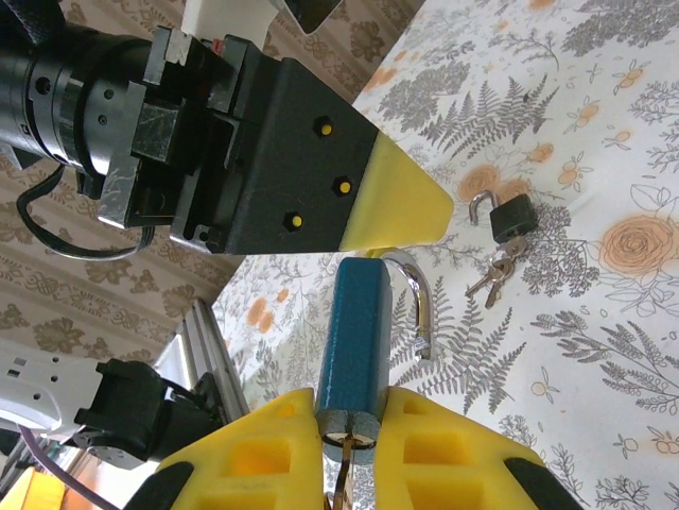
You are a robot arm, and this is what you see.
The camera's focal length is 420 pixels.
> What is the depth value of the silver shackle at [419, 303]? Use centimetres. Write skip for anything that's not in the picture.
13.7cm.
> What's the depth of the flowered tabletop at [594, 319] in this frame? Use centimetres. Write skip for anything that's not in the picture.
24.1cm.
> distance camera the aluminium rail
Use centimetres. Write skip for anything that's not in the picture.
64.9cm.
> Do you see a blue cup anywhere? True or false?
False.
